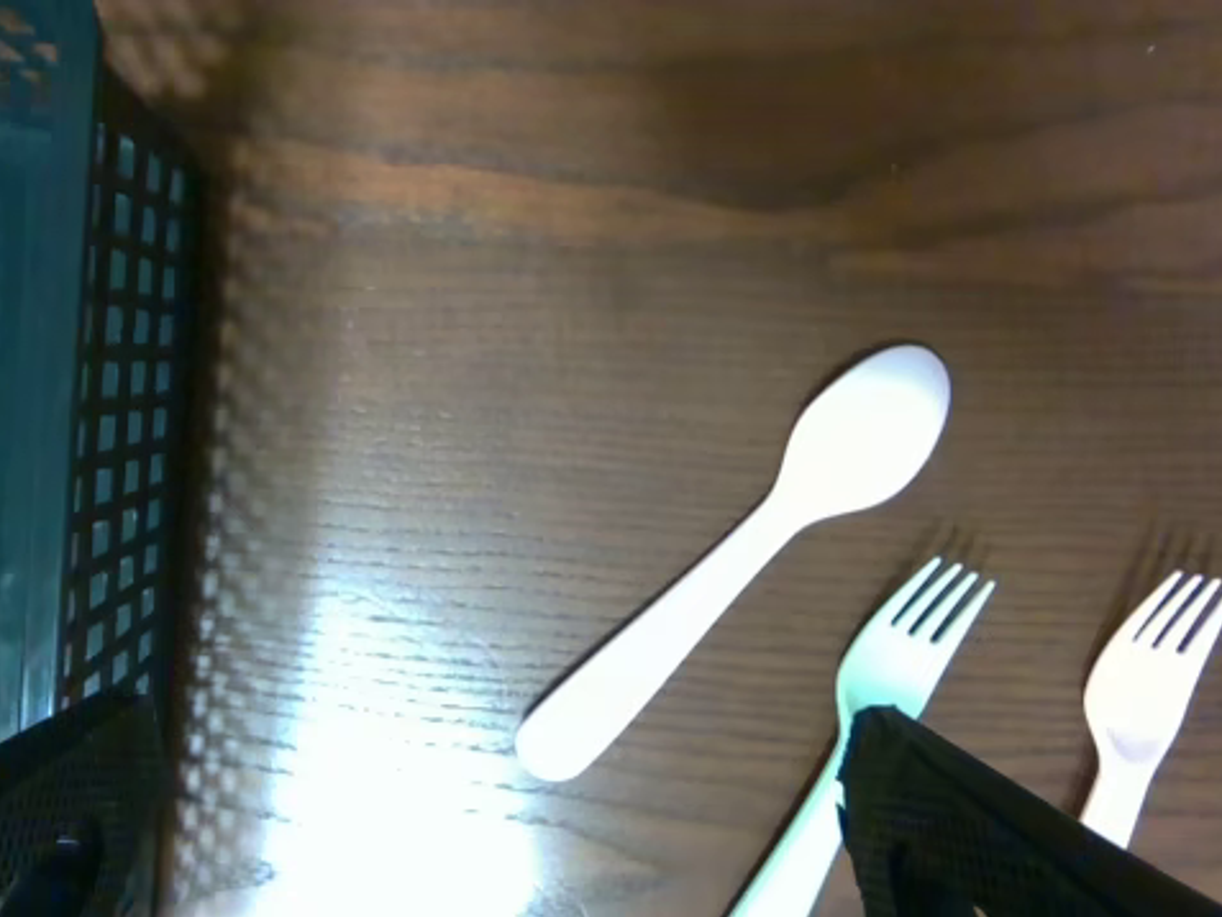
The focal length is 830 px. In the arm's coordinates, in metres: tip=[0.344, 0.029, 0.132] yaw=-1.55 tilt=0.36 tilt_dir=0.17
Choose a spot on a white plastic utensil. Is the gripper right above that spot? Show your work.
White plastic utensil: at (1154, 657)
Going straight down, the gripper lands at: (525, 543)
Gap right in the picture ≈ 0.172 m
Gap up in the picture ≈ -0.029 m
Picture right, in the arm's axes = (cos(yaw), sin(yaw)) = (cos(-1.55), sin(-1.55)) = (0.021, -1.000)
Picture up, in the arm's axes = (-sin(yaw), cos(yaw)) = (1.000, 0.021)
Move = gap right * picture right + gap up * picture up = 0.172 * (0.021, -1.000) + (-0.029) * (1.000, 0.021) = (-0.025, -0.173) m
New position = tip + move = (0.344, 0.029) + (-0.025, -0.173) = (0.319, -0.144) m
Distance to move = sqrt((-0.025)^2 + (-0.173)^2) = 0.175 m
Lined up (within 0.02 m)? 0.175 >= 0.02, so no
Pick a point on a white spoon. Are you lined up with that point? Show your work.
White spoon: at (864, 439)
Going straight down, the gripper lands at: (525, 543)
Gap right in the picture ≈ 0.092 m
Gap up in the picture ≈ 0.031 m
Picture right, in the arm's axes = (cos(yaw), sin(yaw)) = (cos(-1.55), sin(-1.55)) = (0.021, -1.000)
Picture up, in the arm's axes = (-sin(yaw), cos(yaw)) = (1.000, 0.021)
Move = gap right * picture right + gap up * picture up = 0.092 * (0.021, -1.000) + 0.031 * (1.000, 0.021) = (0.033, -0.091) m
New position = tip + move = (0.344, 0.029) + (0.033, -0.091) = (0.377, -0.062) m
Distance to move = sqrt(0.033^2 + (-0.091)^2) = 0.097 m
Lined up (within 0.02 m)? 0.097 >= 0.02, so no
